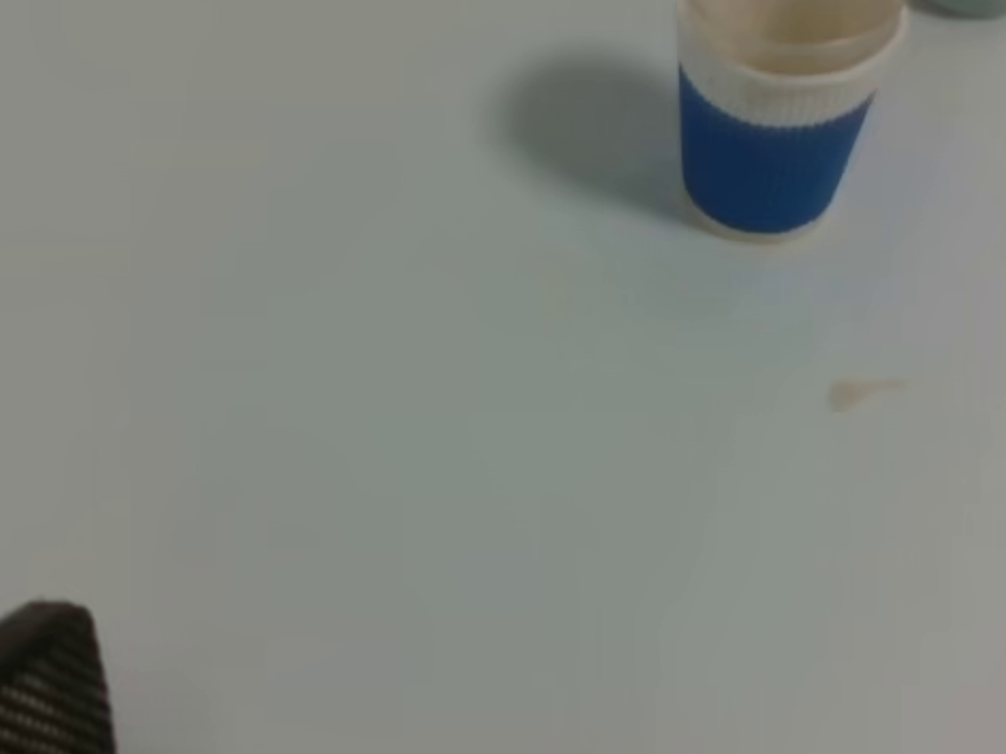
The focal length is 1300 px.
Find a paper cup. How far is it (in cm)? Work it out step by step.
Location: (793, 20)
Opposite edges: (680, 64), (887, 64)
Apparent size = 887 − 680 = 207 px
Real size ≈ 6.7 cm
Distance from the camera = focal length × real size / apparent size = 1300 × 6.7 / 207 = 42.1 cm
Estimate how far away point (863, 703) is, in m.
0.361
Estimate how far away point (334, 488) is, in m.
0.411
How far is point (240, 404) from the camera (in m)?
0.434
